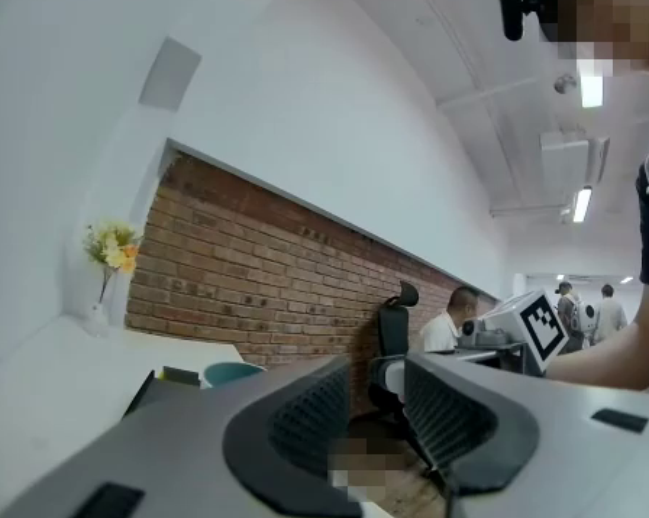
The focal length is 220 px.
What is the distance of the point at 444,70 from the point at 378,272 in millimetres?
1862

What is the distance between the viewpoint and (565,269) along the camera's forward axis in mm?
2574

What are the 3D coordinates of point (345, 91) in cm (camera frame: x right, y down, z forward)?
(7.6, -95.4, 106.9)

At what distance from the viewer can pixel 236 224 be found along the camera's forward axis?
0.957 meters

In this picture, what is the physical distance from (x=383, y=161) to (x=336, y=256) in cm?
67.5

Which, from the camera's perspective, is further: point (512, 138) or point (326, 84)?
point (512, 138)

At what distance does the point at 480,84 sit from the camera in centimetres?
130.4

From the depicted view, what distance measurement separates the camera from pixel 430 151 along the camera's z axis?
1.627 m

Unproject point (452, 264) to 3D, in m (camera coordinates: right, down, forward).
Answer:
(1.275, 0.056, 1.940)

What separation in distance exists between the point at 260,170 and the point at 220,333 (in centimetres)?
70.7

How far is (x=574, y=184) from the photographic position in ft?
4.534

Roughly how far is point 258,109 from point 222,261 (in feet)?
2.144

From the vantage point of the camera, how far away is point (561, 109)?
1.091 meters

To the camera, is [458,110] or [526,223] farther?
[526,223]

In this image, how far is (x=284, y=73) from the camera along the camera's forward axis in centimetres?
86.3

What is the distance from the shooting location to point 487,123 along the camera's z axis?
164.1cm

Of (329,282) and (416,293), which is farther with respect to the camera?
(416,293)

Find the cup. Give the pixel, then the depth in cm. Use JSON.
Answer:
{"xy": [231, 374], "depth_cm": 22.3}
